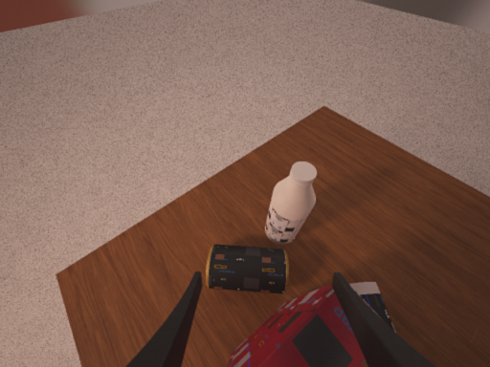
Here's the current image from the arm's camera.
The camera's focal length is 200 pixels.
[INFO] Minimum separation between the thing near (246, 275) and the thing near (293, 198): 19 mm
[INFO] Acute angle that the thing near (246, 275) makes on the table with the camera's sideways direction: 4°
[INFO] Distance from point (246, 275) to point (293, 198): 132 mm
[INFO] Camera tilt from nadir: 35°
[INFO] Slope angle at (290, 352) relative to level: 0°
